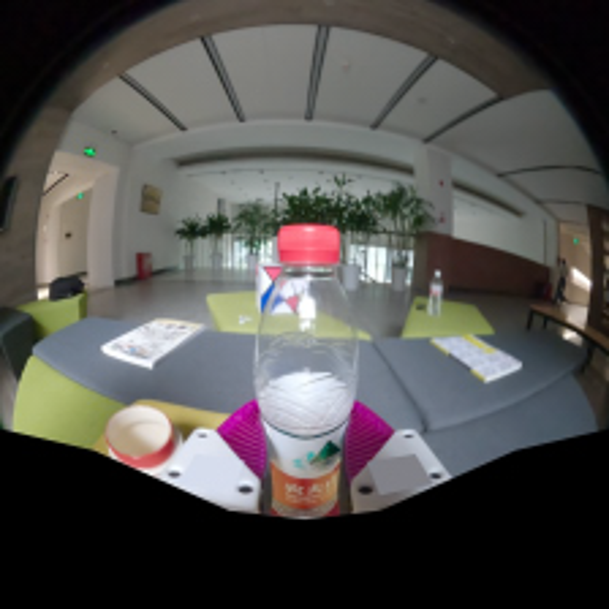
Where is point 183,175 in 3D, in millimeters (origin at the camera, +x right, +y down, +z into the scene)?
(-3442, -3640, 5363)

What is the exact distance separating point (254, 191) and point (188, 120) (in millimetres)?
3674

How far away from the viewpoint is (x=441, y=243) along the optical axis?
4016 millimetres

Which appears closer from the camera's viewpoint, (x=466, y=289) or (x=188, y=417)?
(x=188, y=417)

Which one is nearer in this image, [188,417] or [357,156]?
[188,417]

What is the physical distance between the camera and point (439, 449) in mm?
293

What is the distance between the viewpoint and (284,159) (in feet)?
16.11

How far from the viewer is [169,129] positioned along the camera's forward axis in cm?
299.8

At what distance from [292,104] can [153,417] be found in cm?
419.5

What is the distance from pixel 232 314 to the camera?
1015 millimetres

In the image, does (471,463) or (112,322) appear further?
(112,322)

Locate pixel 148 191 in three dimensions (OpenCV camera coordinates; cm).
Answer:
(-361.7, -258.5, 411.5)

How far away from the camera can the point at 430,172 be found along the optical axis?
11.948 feet

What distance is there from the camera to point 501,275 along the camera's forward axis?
4332mm

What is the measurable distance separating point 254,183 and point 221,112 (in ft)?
11.87

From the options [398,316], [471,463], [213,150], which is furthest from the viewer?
[213,150]

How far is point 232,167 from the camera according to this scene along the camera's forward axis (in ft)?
17.28

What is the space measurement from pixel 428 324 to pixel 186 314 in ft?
7.47

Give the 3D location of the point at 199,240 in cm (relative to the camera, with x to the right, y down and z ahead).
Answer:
(-295.0, -177.3, 606.7)

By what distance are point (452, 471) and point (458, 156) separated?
5560 millimetres

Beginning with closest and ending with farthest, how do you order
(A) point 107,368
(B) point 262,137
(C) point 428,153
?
(A) point 107,368
(C) point 428,153
(B) point 262,137

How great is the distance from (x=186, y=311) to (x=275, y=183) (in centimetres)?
538.1

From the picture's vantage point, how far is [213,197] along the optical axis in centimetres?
689.4
